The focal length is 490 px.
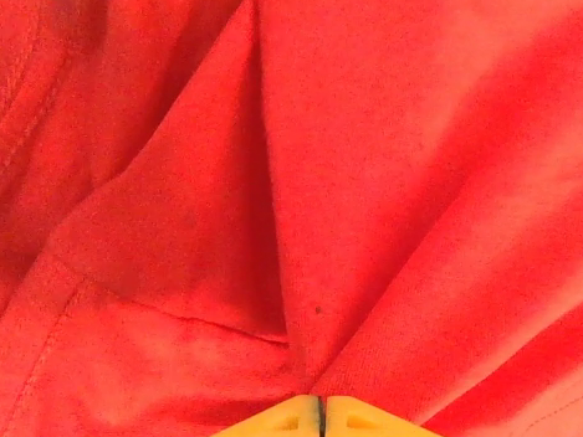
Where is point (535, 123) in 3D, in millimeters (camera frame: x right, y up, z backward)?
(62, 24, -122)

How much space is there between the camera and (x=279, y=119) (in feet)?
0.38

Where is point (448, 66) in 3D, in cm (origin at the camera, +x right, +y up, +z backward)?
(3.8, 3.7, -11.9)

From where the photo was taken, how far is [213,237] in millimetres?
123

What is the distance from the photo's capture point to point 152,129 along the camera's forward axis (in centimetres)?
11.9

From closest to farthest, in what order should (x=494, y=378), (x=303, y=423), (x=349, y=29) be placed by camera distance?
(x=303, y=423), (x=349, y=29), (x=494, y=378)

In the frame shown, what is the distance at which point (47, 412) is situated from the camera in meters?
0.12

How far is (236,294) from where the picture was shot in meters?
0.12

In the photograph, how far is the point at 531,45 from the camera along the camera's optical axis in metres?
0.12

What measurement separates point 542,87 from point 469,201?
0.04m

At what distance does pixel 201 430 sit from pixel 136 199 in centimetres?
6.4

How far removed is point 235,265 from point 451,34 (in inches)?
3.06

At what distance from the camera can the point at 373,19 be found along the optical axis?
0.12 m

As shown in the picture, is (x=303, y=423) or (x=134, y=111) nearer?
(x=303, y=423)

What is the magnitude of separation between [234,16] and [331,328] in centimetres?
7.7

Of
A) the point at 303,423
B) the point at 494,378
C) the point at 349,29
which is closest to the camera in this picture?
the point at 303,423

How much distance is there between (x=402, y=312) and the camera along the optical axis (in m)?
0.12

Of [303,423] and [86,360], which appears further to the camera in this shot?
[86,360]

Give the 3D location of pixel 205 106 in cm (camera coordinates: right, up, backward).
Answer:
(-2.0, 2.6, -11.8)

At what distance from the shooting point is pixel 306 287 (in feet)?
0.39

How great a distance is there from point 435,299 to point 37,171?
10.0 cm

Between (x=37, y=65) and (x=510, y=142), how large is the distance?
11.3 centimetres
